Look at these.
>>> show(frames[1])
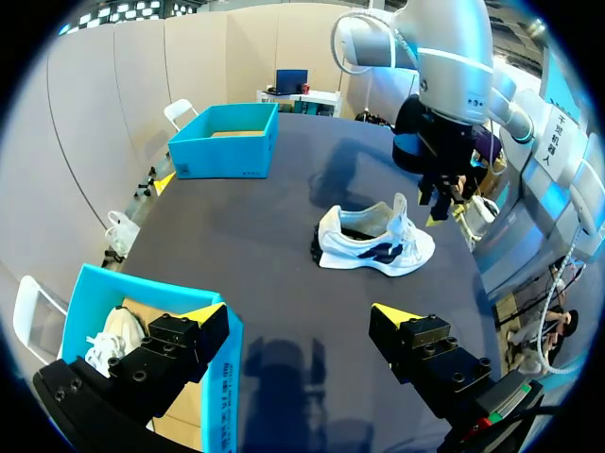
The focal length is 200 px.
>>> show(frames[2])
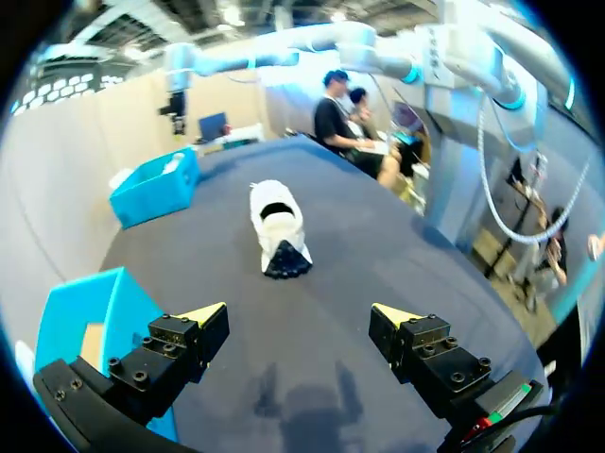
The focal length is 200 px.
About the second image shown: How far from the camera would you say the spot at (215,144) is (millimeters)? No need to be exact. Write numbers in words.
One thousand seven hundred forty-two millimetres
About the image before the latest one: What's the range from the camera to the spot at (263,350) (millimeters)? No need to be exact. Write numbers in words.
Two hundred eighty-nine millimetres
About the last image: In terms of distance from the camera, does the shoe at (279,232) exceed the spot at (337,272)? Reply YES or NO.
NO
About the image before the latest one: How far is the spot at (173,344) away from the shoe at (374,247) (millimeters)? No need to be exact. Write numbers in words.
Three hundred fifty millimetres
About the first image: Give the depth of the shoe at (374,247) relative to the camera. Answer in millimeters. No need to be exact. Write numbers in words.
Three hundred fifty-three millimetres
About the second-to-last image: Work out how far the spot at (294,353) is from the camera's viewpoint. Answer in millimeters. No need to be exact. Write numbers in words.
Two hundred ninety millimetres
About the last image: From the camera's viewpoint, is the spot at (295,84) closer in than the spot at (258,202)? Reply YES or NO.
NO
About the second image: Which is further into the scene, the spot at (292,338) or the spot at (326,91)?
The spot at (326,91)
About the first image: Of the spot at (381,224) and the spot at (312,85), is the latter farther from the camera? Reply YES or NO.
YES
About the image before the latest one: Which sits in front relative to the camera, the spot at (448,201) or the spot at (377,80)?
The spot at (448,201)
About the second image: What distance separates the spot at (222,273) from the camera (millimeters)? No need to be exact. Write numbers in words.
Three hundred seventy-three millimetres
